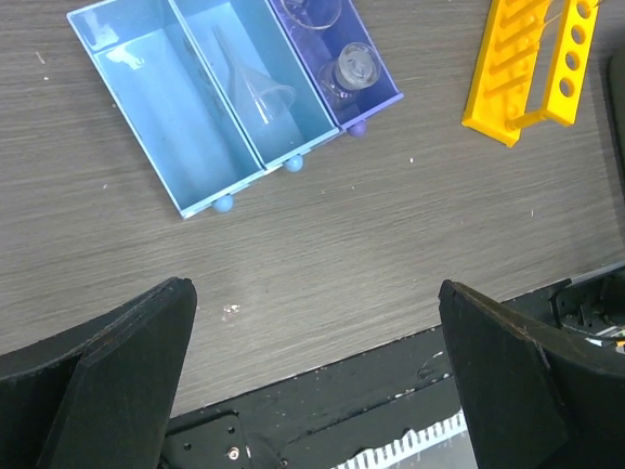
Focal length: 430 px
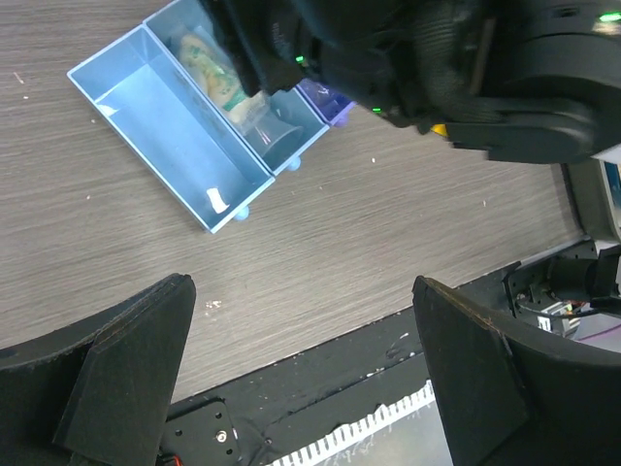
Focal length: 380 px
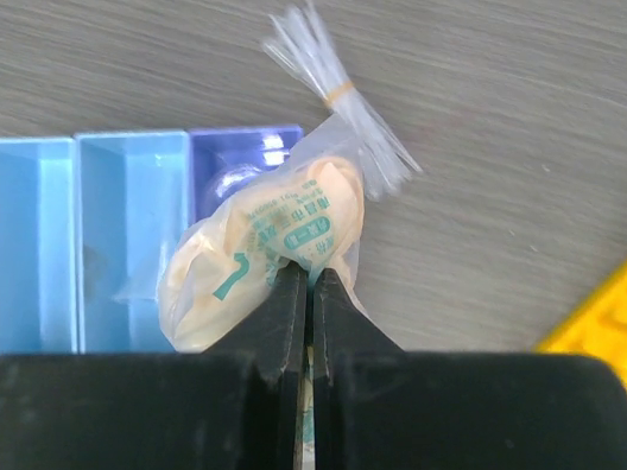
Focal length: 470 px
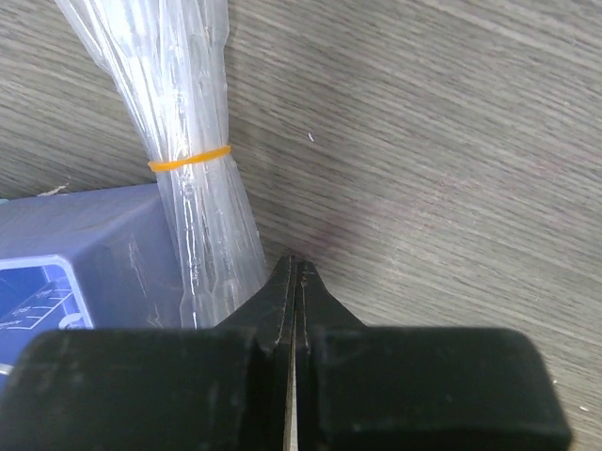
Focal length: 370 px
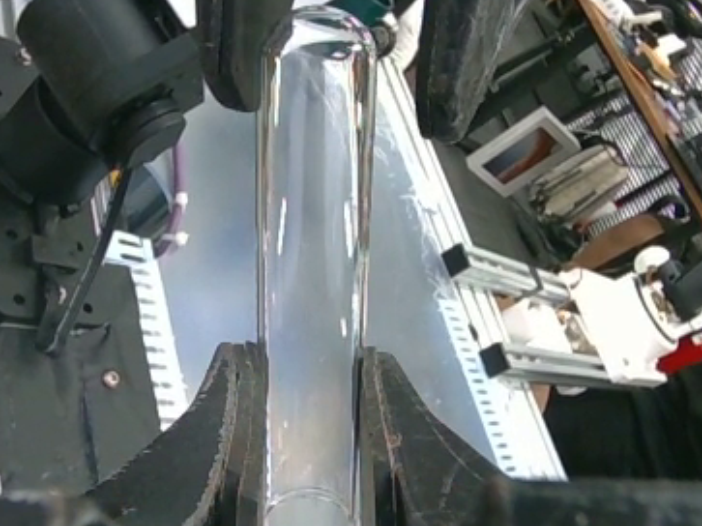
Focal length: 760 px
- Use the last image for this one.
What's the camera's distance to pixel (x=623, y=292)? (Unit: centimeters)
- It's roughly 96.5 centimeters from the lens.
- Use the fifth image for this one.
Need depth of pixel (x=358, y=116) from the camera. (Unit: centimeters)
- I'd estimate 14.4 centimeters.
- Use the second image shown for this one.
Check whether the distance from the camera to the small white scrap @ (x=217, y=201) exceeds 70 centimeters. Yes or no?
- no
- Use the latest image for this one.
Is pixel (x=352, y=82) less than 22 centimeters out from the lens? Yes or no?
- yes
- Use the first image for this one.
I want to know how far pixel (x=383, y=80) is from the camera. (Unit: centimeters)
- That's 39.4 centimeters.
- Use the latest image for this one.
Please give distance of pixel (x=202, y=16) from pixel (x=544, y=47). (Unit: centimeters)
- approx 391.0 centimeters
